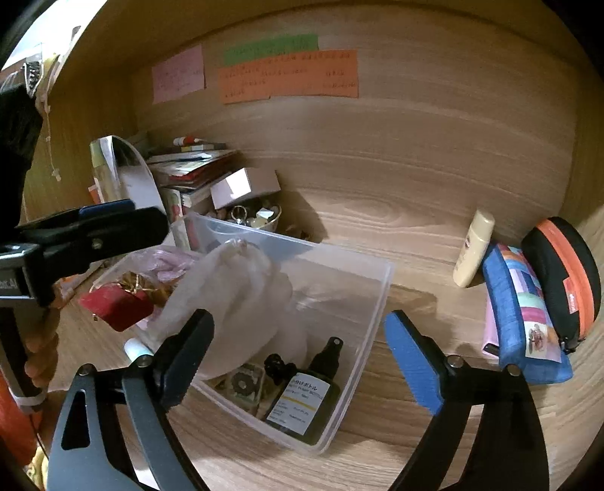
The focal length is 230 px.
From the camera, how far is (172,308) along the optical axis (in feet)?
0.387

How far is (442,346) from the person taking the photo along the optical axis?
0.194 m

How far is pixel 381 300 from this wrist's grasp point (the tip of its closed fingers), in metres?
0.067

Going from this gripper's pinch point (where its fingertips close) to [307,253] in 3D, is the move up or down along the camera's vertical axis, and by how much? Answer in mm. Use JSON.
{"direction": "up", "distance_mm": 34}

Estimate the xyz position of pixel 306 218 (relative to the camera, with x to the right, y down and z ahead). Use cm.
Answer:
(1.2, -5.1, 35.5)

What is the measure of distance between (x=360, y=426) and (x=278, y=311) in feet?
0.387

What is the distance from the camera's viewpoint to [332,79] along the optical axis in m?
0.227

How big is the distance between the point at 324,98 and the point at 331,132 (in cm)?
4.6

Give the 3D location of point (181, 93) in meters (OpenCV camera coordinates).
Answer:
(-0.209, -0.280, 0.304)

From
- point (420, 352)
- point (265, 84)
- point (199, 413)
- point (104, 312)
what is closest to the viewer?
point (420, 352)

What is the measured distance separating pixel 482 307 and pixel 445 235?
112 millimetres

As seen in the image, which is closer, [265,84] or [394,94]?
[394,94]

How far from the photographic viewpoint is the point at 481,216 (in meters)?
0.204

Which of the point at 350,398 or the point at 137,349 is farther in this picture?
the point at 137,349

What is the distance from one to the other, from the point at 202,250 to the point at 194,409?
8.57 inches

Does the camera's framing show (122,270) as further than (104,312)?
Yes

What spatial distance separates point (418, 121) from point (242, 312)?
0.270 metres

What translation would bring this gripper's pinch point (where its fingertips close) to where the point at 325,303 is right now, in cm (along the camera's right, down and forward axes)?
(2.9, 2.1, 12.5)

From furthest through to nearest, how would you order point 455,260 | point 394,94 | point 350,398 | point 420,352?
point 455,260 > point 394,94 > point 350,398 > point 420,352

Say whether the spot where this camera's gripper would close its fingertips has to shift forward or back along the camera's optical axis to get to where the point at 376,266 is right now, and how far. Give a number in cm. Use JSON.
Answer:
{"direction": "forward", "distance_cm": 7.1}

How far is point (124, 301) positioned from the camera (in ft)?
0.491

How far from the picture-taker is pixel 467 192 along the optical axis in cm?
23.3

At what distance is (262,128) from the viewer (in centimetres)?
30.1

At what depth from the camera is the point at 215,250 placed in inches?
6.01

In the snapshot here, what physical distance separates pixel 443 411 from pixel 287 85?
0.340 m

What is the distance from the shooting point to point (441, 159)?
0.229 meters

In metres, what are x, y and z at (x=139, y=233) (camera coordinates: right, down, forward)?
(-0.073, -0.008, 0.088)
